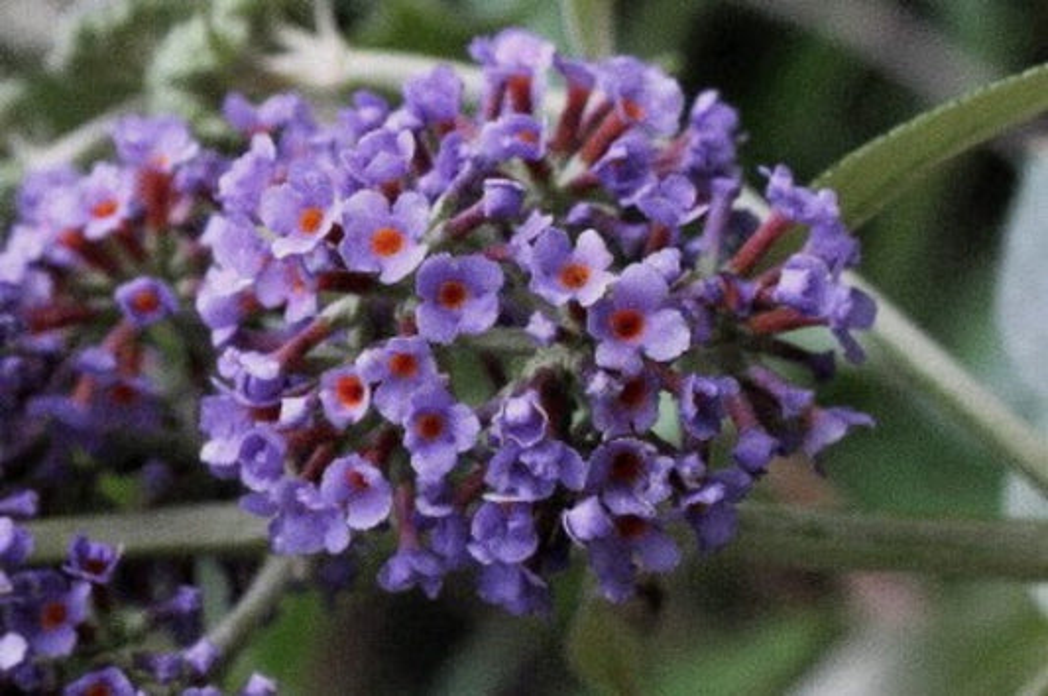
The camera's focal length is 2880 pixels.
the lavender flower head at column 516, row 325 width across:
55 mm
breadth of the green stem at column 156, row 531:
4 mm
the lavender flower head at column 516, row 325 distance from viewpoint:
240 mm
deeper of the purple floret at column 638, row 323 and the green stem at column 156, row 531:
the green stem
